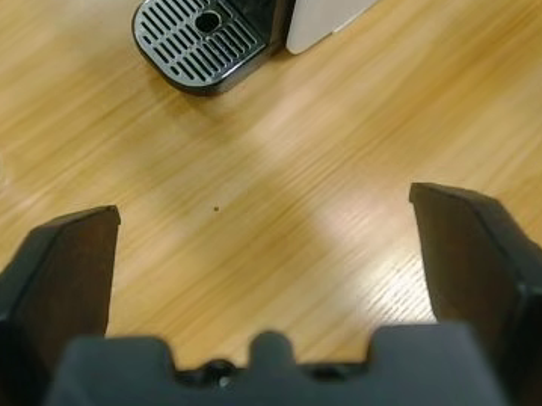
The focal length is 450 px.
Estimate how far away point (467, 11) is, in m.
0.384
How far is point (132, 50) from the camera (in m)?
0.348
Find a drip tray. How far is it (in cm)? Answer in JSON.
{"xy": [195, 38], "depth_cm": 32.9}
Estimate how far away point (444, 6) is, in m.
0.383
